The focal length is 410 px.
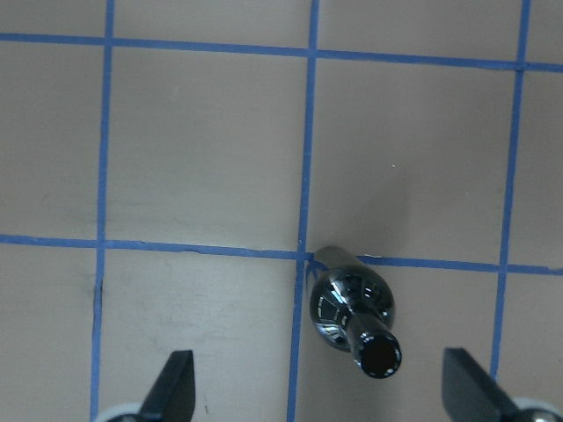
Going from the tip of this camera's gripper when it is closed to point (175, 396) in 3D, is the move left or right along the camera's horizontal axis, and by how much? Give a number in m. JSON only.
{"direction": "left", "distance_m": 0.045}

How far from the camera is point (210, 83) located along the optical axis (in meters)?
0.483

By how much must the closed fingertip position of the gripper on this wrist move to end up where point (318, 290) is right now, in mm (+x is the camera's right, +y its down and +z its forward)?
(16, 9, 179)

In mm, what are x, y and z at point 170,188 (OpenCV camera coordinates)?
(-138, -26, 488)

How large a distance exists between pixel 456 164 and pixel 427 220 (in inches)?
2.93

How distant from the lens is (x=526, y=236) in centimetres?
48.5

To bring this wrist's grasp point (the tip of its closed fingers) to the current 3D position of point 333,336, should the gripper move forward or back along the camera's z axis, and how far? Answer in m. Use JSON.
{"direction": "forward", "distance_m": 0.163}

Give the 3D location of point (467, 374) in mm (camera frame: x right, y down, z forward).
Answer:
(56, 51, 126)

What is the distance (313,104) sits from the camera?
48.3 centimetres

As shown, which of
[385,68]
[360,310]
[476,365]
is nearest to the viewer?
[476,365]

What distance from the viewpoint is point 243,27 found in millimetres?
480

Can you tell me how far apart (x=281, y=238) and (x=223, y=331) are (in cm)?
13.3

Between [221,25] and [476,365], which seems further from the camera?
[221,25]

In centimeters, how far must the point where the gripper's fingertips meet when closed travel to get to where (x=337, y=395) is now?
37.8

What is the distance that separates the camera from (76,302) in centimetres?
49.5

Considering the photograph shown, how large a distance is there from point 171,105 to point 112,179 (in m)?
0.115

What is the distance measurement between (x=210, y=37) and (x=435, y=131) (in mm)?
289

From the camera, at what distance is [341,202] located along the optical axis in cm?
48.7

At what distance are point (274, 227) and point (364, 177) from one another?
0.124 m

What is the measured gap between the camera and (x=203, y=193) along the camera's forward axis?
0.488 meters

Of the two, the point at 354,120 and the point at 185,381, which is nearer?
the point at 185,381

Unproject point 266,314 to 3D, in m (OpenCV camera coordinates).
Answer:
(-0.023, 0.126, 0.493)

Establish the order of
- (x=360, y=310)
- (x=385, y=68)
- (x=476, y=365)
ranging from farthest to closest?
(x=385, y=68), (x=360, y=310), (x=476, y=365)

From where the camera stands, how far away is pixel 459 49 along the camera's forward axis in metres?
0.478

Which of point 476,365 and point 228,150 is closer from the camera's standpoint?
point 476,365

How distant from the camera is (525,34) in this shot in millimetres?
477

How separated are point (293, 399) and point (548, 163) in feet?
1.370
